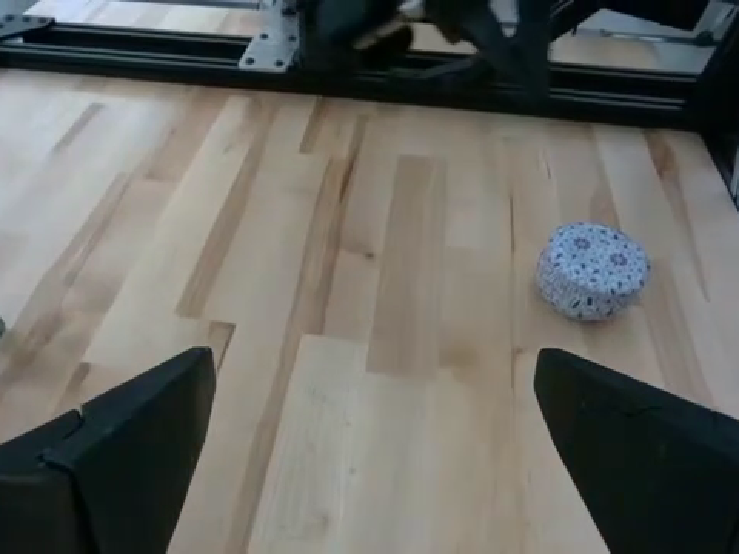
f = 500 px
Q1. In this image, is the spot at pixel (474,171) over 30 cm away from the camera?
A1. Yes

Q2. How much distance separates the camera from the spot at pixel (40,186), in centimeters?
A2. Approx. 39.4 cm

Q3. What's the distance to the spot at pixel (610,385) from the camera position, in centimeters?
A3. Approx. 8.7 cm

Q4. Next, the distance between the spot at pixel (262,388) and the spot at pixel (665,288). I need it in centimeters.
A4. Approx. 28.4 cm

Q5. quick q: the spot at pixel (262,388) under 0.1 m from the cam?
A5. No

